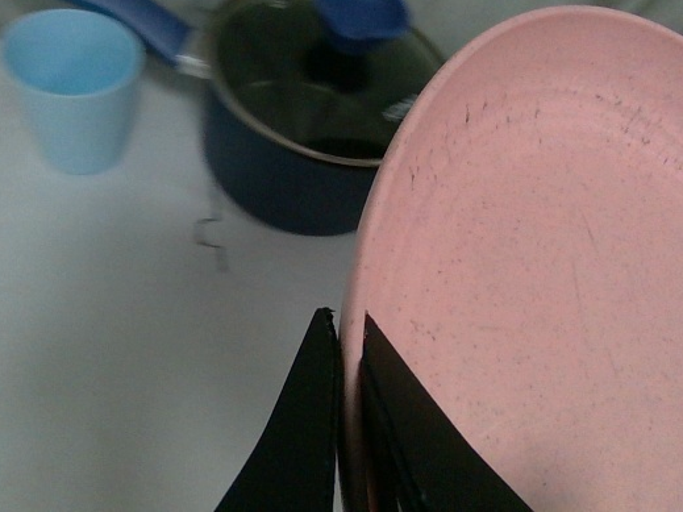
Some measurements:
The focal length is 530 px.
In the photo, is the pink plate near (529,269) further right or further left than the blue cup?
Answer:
right
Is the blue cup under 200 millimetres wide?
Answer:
yes
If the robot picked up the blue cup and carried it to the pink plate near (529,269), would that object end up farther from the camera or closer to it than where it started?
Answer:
closer
